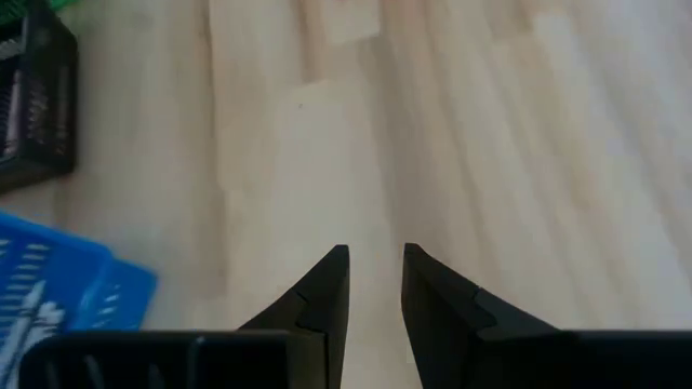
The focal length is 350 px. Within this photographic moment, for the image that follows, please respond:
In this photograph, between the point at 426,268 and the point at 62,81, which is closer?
the point at 426,268

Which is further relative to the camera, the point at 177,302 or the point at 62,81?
the point at 62,81

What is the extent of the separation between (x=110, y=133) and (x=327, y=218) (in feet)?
0.64

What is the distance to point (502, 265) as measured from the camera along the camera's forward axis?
0.651ft

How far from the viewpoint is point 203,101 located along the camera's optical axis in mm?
270

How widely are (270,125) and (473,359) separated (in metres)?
0.22

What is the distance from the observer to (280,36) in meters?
0.27

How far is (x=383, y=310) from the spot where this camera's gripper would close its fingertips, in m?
0.11

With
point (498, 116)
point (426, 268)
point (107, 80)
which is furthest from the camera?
point (107, 80)

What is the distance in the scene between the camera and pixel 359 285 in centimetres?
21.0

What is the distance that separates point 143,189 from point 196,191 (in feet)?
0.15

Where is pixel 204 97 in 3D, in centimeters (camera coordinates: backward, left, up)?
(-27.0, 10.6, 7.7)

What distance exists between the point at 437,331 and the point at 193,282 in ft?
0.65

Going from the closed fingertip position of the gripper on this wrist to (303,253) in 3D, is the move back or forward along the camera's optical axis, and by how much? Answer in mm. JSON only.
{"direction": "forward", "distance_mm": 113}

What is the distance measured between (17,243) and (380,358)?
239mm

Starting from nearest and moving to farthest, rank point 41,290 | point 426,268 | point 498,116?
point 426,268 → point 498,116 → point 41,290

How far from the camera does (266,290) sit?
22.0 centimetres

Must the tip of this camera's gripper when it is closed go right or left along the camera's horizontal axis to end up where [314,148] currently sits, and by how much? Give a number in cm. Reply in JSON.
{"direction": "left", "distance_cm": 3.0}

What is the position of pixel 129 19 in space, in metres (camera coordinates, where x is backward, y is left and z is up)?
(-0.310, 0.190, 0.159)

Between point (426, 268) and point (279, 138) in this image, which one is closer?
point (426, 268)

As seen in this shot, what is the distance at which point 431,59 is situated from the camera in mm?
242

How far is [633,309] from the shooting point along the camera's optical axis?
0.593ft

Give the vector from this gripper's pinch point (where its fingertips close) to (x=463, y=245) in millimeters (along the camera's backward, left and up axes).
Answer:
(-96, -60, -10)

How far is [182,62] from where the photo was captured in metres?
0.28

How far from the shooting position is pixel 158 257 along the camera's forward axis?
0.24m

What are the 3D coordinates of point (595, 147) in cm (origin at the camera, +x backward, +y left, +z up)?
(-20.6, -15.0, 3.0)

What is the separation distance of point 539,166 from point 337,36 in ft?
0.55
